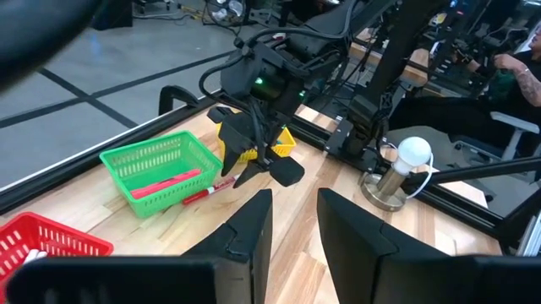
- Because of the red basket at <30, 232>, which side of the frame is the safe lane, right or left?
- right
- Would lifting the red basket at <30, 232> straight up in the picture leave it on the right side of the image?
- no
